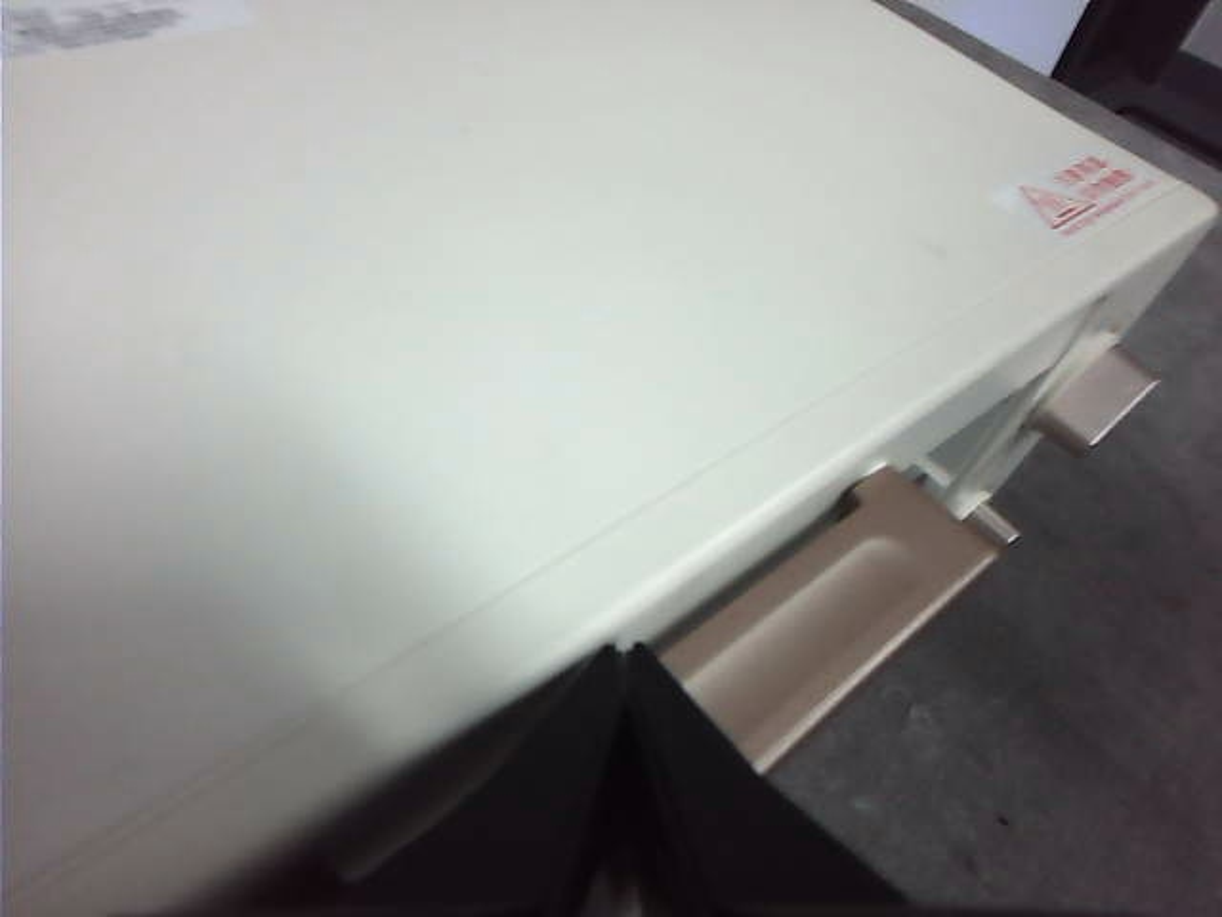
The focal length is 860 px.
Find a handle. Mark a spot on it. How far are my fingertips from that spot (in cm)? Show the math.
Where the fingertips would meet: at (632, 667), depth ≈ 12.3 cm
Handle: at (839, 602), depth ≈ 14.7 cm
Ahead = object depth − fingertip depth = 14.7 − 12.3 = 2.4 cm
Right of the fingertips ≈ 3.5 cm
Down from the fingertips ≈ -0.5 cm
Straight-line distance = √(ahead² + right² + down²) = √(2.4² + 3.5² + (-0.5)²) = 4.3 cm
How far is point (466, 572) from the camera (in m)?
0.125
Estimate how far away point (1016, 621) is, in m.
0.396
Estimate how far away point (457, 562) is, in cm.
12.6
